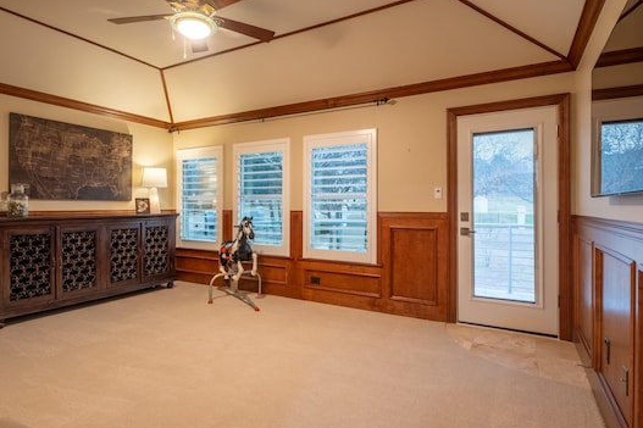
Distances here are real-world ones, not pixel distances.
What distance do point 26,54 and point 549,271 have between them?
18.0ft

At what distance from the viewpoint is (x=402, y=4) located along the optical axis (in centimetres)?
308

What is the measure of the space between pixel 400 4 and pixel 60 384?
384cm

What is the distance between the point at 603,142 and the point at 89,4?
13.2 ft

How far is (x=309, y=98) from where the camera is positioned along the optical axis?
4375 mm

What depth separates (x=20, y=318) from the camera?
3605 mm

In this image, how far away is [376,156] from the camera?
403 cm

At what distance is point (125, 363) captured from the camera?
8.66 feet

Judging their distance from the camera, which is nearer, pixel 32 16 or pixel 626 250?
pixel 626 250

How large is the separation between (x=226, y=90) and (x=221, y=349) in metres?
3.19

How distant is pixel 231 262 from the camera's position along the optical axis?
14.6ft

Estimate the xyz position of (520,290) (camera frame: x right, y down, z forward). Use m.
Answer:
(1.85, 0.71, 3.42)

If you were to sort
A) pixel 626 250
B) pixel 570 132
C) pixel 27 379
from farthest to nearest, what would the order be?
1. pixel 570 132
2. pixel 27 379
3. pixel 626 250

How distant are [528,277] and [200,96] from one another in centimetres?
442

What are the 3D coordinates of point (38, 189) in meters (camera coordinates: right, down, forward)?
(-3.25, -0.28, 4.03)

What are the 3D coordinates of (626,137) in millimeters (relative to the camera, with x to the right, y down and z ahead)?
(1304, -331, 1568)

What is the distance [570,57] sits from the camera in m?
3.14

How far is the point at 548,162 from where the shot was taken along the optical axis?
10.8 feet

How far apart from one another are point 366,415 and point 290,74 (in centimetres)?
348

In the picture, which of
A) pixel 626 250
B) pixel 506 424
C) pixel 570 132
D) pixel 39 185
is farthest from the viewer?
pixel 39 185

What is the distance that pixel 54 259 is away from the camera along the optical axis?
372 centimetres

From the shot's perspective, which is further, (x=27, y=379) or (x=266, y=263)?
(x=266, y=263)

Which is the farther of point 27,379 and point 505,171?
point 505,171
